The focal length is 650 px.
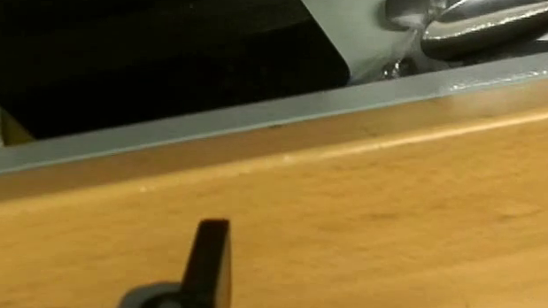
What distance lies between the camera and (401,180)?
0.235m

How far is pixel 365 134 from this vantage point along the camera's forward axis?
0.237 meters

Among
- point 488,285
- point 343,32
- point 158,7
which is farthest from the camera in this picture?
point 343,32

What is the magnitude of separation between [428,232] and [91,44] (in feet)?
0.613

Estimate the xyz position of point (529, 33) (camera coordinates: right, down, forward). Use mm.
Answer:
(128, -61, 323)

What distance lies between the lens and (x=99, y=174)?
9.46 inches

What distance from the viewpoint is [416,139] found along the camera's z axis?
23.0 centimetres

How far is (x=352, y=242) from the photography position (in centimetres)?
24.2

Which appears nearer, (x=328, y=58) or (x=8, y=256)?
(x=8, y=256)

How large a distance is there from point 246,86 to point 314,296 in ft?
0.427

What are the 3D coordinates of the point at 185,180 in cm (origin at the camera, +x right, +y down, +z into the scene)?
(-3.1, 0.9, 22.8)

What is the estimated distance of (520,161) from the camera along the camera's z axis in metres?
0.236

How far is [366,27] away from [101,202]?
198mm

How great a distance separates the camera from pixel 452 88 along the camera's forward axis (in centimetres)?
27.5

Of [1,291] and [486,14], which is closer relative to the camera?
[1,291]

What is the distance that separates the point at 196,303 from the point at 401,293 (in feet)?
0.497

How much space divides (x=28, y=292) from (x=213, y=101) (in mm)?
140

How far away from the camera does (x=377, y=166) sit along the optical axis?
23.2 cm

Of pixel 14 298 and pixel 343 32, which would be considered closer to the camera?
pixel 14 298

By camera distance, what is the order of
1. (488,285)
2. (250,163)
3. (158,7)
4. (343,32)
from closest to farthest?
(250,163) < (488,285) < (158,7) < (343,32)

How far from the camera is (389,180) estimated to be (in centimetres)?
23.4

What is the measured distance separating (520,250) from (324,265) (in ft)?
0.252

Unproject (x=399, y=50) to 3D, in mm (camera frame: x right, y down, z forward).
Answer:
(69, -56, 353)
